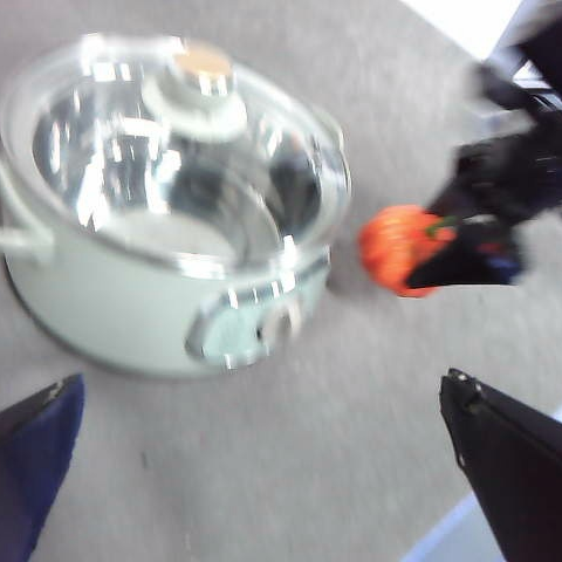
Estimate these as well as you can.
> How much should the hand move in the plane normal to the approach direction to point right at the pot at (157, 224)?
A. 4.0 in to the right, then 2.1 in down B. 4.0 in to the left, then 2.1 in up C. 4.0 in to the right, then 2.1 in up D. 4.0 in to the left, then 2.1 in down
D.
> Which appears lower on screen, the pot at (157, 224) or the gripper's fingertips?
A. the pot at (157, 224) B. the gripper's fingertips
B.
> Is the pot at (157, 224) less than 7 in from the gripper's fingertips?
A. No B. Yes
A.
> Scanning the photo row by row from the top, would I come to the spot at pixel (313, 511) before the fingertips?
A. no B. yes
A.
